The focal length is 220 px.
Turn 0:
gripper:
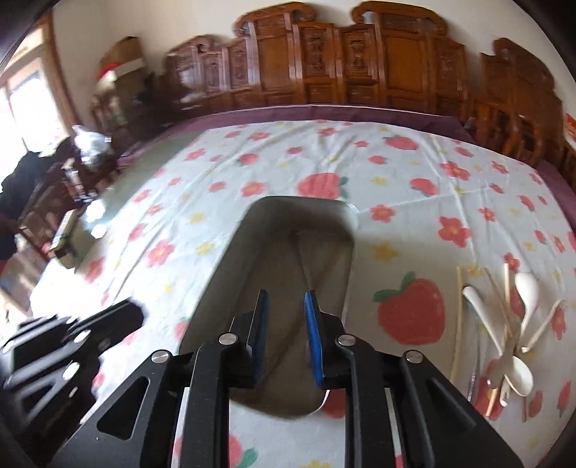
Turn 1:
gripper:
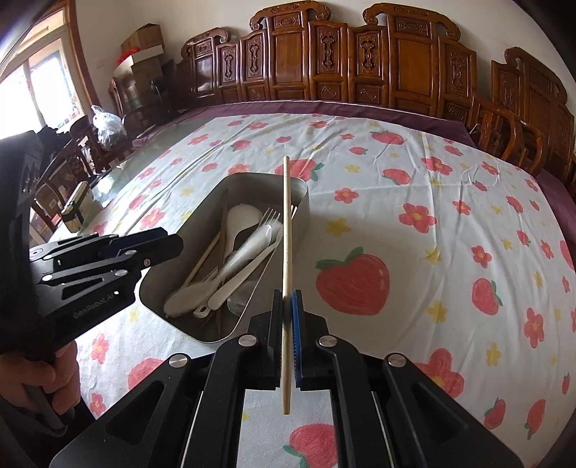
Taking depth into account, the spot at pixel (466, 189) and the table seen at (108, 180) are 95.7 cm apart.
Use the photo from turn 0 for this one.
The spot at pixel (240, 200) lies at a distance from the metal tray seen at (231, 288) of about 17.2 cm.
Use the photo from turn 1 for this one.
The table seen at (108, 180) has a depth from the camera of 54.3 cm.
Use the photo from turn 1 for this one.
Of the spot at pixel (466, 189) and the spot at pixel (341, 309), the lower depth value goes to the spot at pixel (341, 309).
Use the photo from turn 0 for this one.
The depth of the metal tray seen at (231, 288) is 21.7 cm.
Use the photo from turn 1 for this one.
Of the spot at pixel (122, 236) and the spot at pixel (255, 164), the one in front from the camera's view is the spot at pixel (122, 236).
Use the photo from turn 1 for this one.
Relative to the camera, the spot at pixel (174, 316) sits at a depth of 20.7 cm.
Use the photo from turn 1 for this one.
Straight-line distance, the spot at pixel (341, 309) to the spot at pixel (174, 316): 17.4 cm.
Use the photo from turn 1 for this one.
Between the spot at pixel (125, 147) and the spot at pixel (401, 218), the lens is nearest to the spot at pixel (401, 218).
